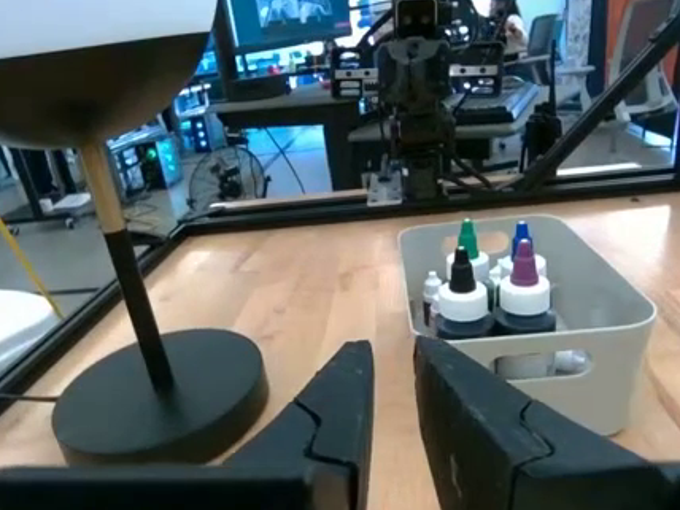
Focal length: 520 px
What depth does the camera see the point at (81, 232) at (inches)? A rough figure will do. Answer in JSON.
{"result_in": 152}

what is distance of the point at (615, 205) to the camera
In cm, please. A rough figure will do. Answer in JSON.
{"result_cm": 68}

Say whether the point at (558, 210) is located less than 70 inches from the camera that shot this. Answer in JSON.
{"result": true}

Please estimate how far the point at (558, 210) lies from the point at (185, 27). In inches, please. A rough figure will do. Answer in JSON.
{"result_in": 22}

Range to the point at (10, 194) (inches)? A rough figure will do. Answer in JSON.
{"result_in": 187}

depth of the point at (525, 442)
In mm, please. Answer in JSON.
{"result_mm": 62}

